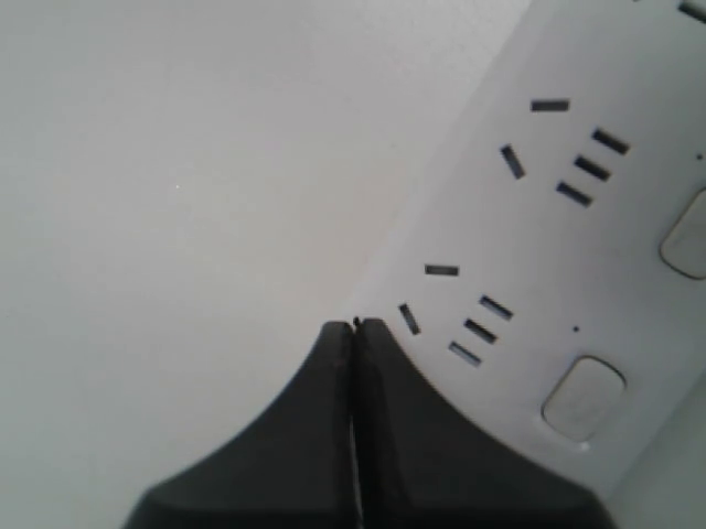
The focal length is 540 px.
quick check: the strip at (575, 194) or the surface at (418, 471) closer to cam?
The surface at (418, 471)

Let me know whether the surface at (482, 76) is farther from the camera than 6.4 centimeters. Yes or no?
Yes

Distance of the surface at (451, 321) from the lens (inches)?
4.1 inches

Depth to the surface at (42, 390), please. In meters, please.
0.164 meters

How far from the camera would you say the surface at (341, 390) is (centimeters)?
8.7 centimeters

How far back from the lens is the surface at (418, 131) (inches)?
5.4 inches

